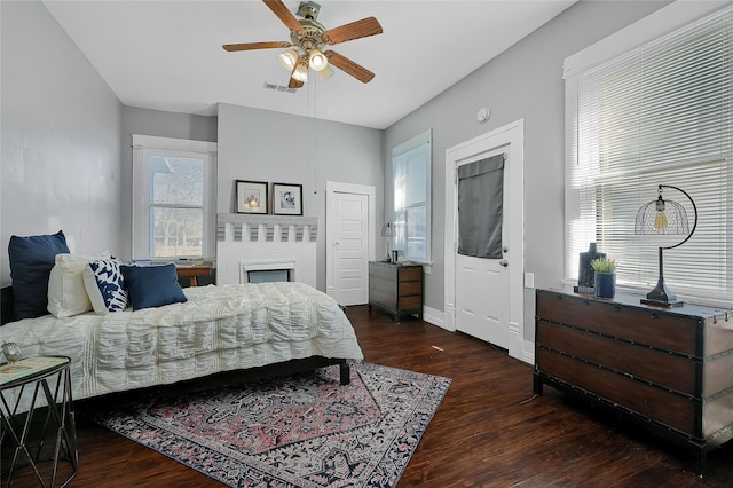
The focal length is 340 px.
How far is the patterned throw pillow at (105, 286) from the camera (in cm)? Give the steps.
Edges: (99, 259), (111, 312)
Real span ≈ 34.7 cm
Apparent span = √((111 - 99)² + (312 - 259)²) = 54 px
Depth = focal length · real span / apparent span = 340 · 34.7 / 54 = 218.5 cm
